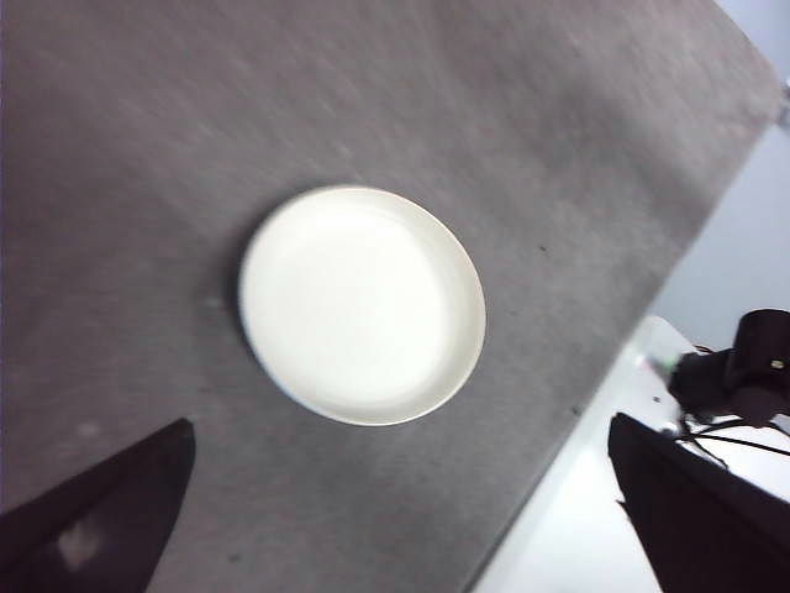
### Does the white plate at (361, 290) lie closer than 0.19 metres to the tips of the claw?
No.

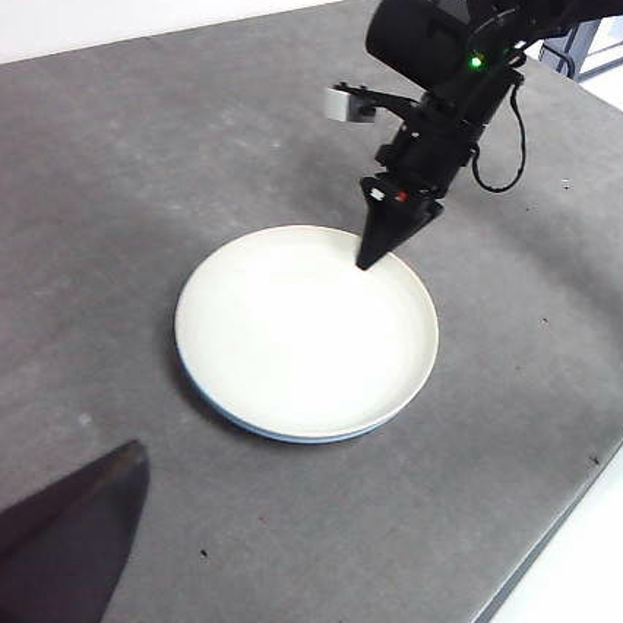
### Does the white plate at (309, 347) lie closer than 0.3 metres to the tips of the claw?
No.

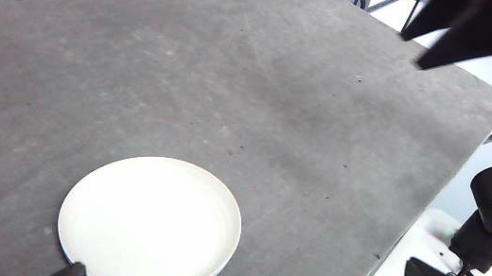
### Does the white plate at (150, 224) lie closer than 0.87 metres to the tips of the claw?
Yes.

